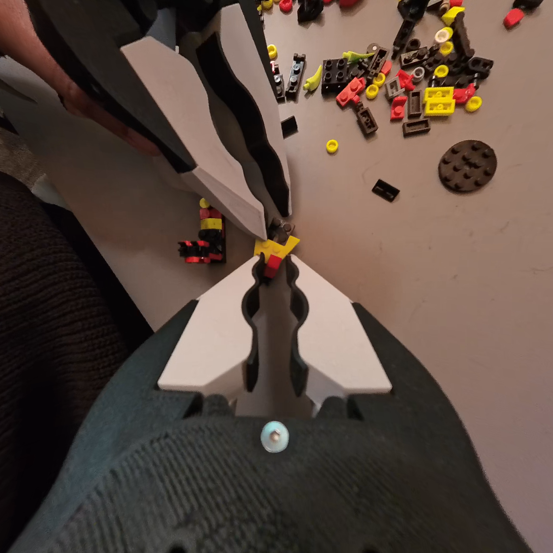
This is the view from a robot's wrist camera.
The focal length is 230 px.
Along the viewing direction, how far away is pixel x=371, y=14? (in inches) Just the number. 6.2
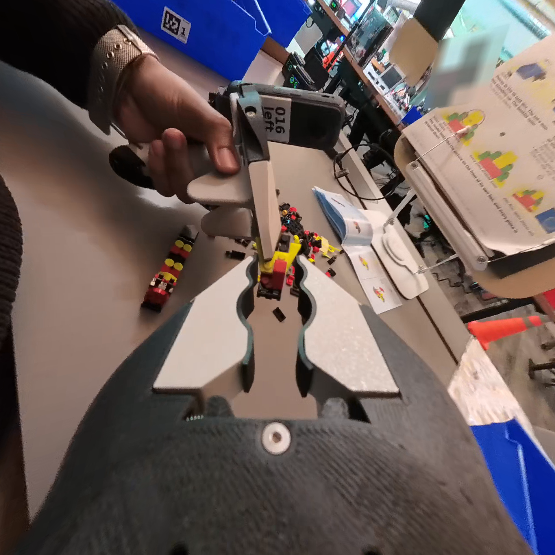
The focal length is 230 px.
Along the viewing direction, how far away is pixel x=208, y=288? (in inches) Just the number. 4.0
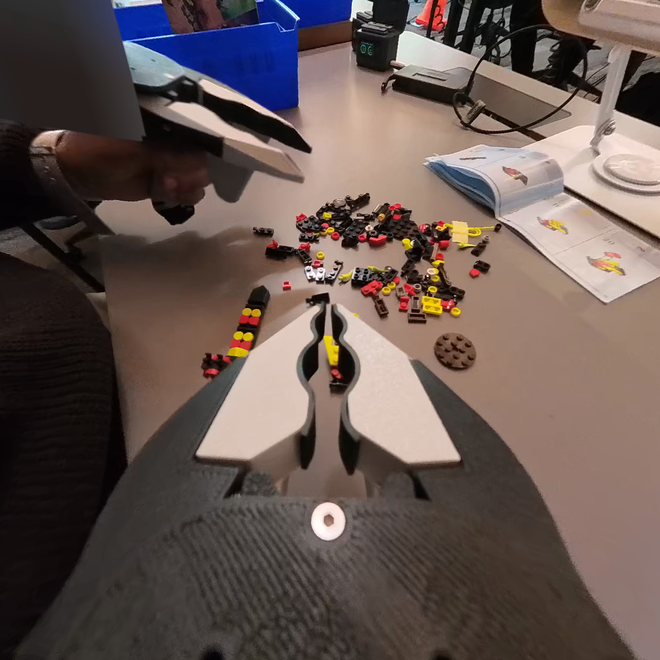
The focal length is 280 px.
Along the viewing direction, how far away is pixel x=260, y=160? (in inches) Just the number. 8.3
